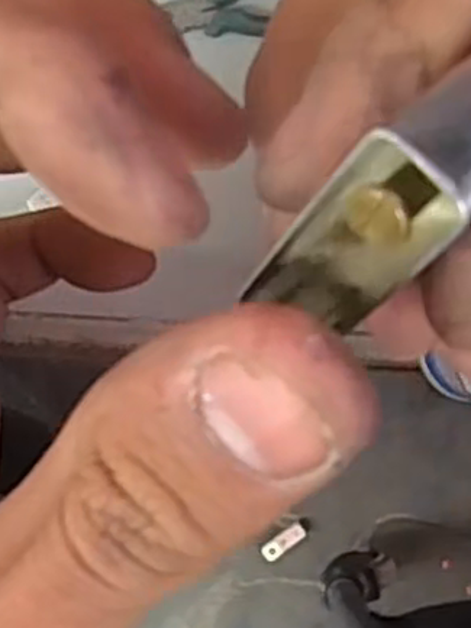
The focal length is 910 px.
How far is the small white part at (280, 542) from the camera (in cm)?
68.6
